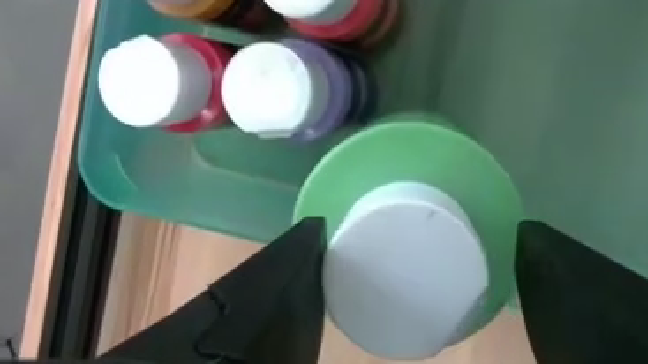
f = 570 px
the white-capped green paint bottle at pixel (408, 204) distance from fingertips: 0.020 m.
